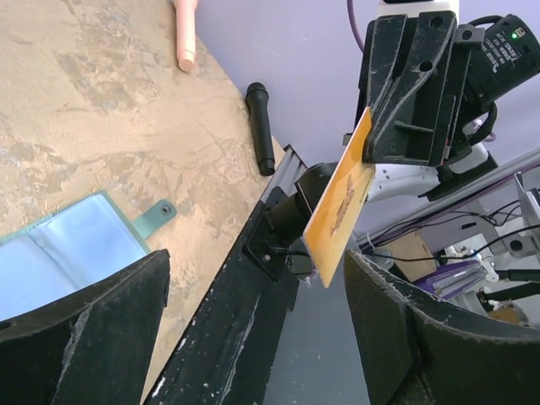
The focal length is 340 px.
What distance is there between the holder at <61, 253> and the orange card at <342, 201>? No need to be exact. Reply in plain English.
About 22 cm.
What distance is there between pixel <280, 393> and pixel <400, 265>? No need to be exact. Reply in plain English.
About 56 cm.
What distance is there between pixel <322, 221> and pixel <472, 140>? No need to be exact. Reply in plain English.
About 29 cm.
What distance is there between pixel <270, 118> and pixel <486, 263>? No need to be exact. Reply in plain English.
About 108 cm.
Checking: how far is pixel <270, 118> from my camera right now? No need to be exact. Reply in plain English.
Approximately 76 cm.
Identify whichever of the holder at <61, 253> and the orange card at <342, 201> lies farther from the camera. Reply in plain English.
the holder
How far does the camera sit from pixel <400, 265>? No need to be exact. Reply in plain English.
83 cm or so.
